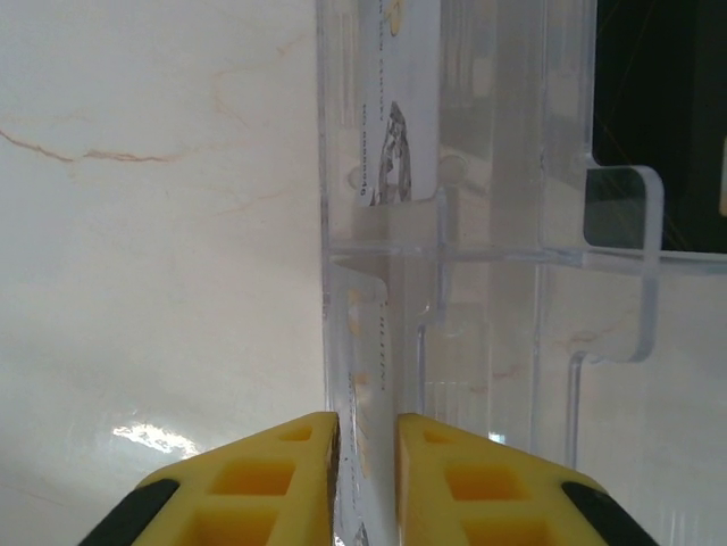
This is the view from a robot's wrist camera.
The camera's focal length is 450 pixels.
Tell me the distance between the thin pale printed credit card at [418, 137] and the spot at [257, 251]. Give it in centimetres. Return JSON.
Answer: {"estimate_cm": 7.2}
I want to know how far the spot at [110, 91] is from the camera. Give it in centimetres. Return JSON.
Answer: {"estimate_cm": 13.5}
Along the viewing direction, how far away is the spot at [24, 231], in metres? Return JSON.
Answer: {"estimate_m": 0.142}
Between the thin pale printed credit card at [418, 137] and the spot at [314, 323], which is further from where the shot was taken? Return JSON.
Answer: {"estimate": "spot at [314, 323]"}
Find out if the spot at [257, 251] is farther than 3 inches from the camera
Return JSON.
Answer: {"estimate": true}
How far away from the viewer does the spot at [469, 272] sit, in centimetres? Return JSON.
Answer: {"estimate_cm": 12.8}
